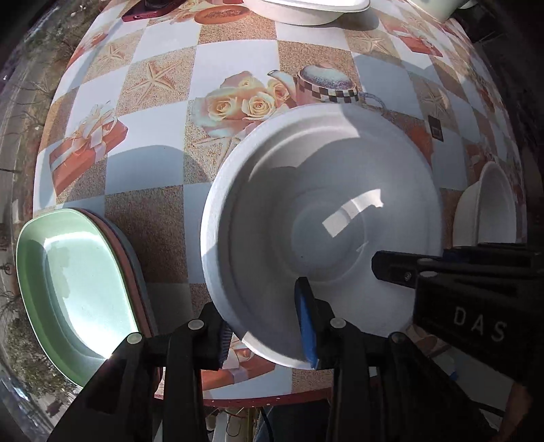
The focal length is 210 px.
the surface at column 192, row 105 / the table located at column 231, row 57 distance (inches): 2.1
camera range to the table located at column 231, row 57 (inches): 4.8
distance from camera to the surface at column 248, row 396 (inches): 5.5
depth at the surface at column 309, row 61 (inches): 5.0
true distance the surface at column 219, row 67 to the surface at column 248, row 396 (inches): 10.7
